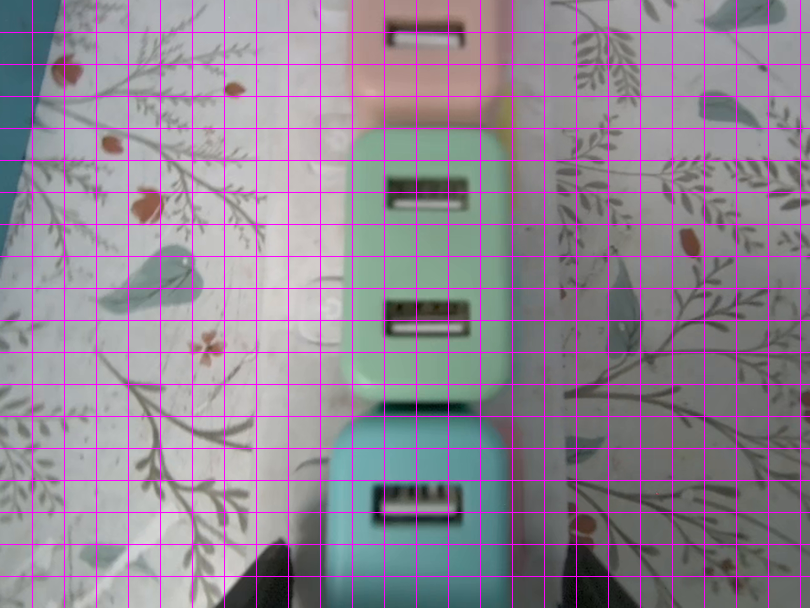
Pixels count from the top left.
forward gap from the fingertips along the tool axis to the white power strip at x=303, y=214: 51 millimetres
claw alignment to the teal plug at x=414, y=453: Left by 1 millimetre; up by 44 millimetres
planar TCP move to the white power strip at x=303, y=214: Left by 31 millimetres; up by 60 millimetres
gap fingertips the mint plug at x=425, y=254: 67 millimetres
